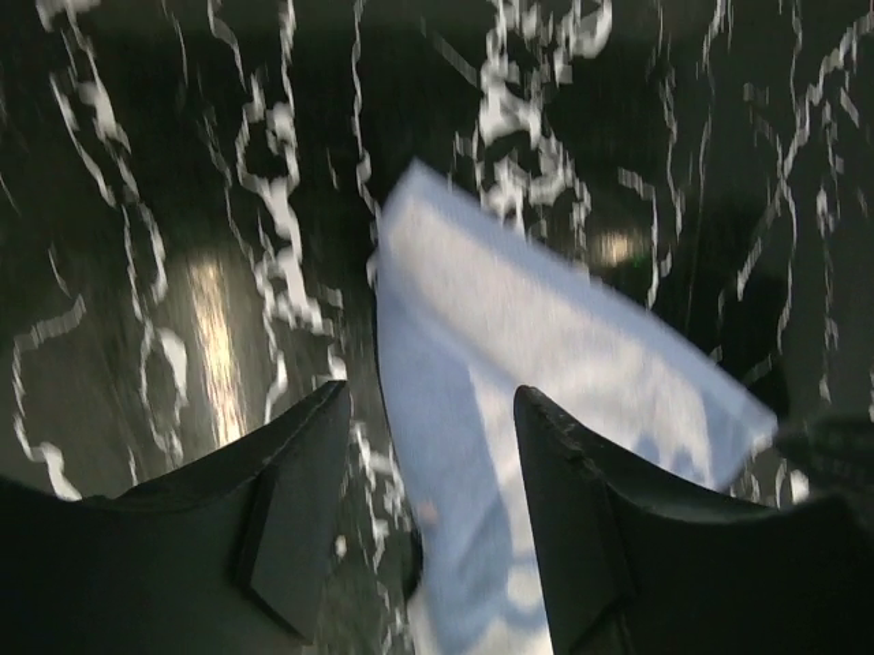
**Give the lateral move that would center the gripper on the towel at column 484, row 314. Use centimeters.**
Right by 2.2cm

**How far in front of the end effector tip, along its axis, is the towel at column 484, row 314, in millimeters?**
85mm

